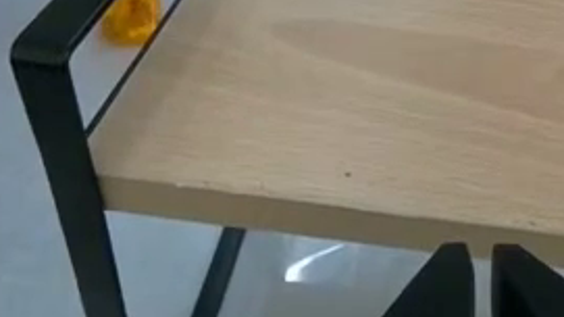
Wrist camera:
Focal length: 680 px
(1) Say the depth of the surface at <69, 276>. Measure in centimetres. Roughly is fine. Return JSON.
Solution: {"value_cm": 33}
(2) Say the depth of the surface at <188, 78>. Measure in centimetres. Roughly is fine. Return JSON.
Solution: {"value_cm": 19}
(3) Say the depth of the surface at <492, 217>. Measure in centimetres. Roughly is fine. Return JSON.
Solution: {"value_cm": 15}
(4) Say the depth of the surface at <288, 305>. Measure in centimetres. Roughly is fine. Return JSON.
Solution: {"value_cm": 31}
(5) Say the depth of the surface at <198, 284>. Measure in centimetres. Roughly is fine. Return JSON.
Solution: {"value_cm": 32}
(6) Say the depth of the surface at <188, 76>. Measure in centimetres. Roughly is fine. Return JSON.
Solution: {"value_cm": 19}
